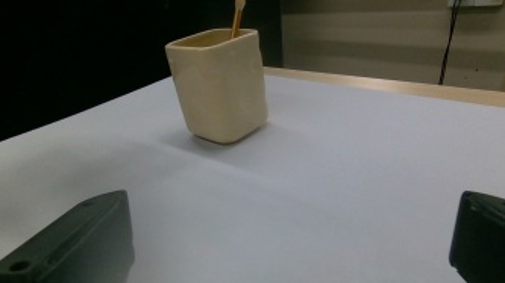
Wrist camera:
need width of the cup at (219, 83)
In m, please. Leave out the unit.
0.10
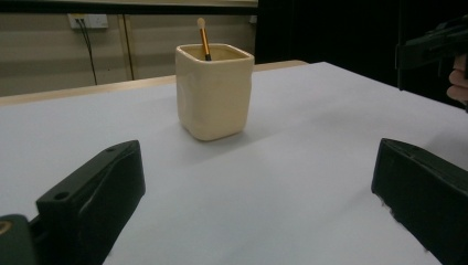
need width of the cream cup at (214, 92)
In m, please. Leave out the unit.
0.10
